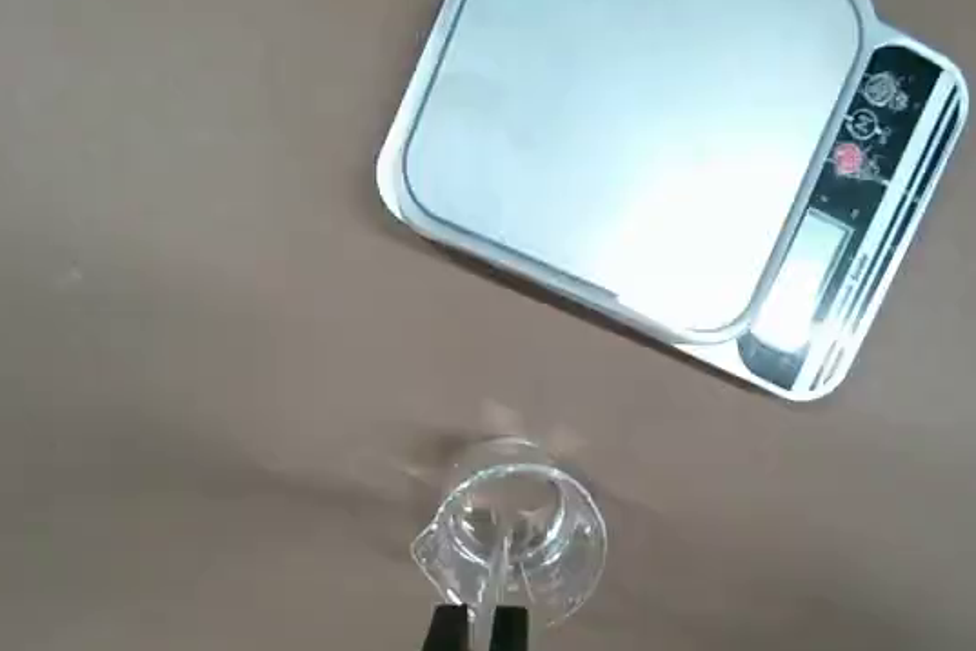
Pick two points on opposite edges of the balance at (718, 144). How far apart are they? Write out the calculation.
Physical size: about 20.2 cm
Edges: (437, 16), (915, 234)
Size in the image = sqrt((915 - 437)^2 + (234 - 16)^2) = 525 px
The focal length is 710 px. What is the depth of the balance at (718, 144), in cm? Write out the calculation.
Distance = focal length * physical size / size in the image = 710 * 20.2 / 525 = 27.3 cm
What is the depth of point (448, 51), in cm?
24.5
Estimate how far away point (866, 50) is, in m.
0.255
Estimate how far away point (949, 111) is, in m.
0.277
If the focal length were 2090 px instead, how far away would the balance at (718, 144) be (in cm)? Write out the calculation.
Distance = focal length * physical size / size in the image = 2090 * 20.2 / 525 = 80.4 cm
